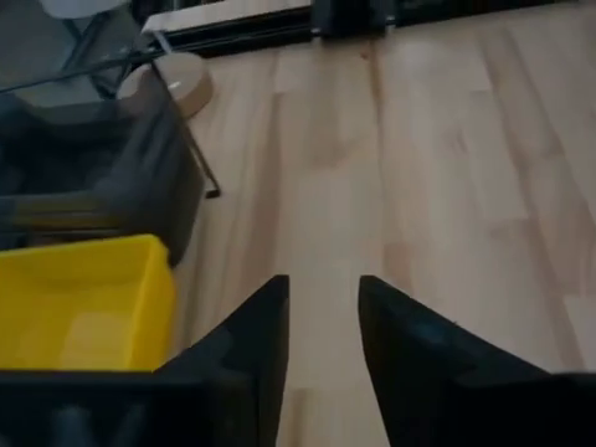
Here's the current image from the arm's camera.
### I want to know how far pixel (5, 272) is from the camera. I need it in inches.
about 13.8 in

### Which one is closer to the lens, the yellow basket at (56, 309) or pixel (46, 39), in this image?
the yellow basket at (56, 309)

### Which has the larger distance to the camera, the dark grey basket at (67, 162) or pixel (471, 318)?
the dark grey basket at (67, 162)

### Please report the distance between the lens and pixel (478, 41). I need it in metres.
about 0.559 m

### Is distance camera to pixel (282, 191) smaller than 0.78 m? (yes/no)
yes

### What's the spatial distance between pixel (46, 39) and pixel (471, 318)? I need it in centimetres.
about 370.2 cm

